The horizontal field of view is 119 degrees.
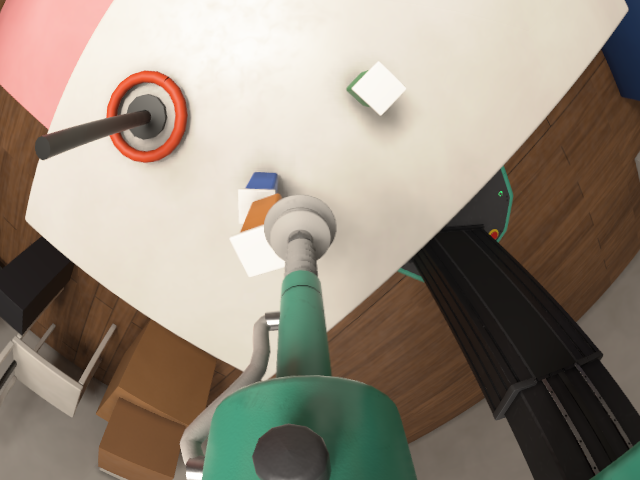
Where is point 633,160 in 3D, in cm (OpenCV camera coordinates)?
(195.3, -49.5, 116.2)

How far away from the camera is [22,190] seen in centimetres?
106.6

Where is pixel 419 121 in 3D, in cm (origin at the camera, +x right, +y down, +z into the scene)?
(14.3, -17.0, 40.6)

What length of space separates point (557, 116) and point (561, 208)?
0.499 metres

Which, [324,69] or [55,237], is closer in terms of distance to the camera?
[324,69]

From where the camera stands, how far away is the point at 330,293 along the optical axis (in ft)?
1.754

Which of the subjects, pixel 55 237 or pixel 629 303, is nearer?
pixel 55 237

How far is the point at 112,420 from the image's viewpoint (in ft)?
3.130

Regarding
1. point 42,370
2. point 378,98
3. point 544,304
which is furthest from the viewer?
point 42,370

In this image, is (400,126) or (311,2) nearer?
(311,2)

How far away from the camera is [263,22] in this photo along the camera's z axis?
0.333m

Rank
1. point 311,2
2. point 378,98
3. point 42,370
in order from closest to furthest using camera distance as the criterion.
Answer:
point 378,98 < point 311,2 < point 42,370

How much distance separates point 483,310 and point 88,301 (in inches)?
73.82

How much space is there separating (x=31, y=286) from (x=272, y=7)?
1448 mm

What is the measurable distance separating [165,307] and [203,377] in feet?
3.716

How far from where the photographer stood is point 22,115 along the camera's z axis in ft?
2.951

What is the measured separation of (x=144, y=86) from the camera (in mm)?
356

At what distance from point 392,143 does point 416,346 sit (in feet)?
4.948

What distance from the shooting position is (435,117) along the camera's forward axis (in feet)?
1.324

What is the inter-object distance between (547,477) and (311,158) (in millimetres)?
655

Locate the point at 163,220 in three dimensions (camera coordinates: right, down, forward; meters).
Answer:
(-0.252, -0.031, 0.453)

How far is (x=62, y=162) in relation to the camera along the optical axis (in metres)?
0.389

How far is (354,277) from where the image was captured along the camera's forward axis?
1.712 feet
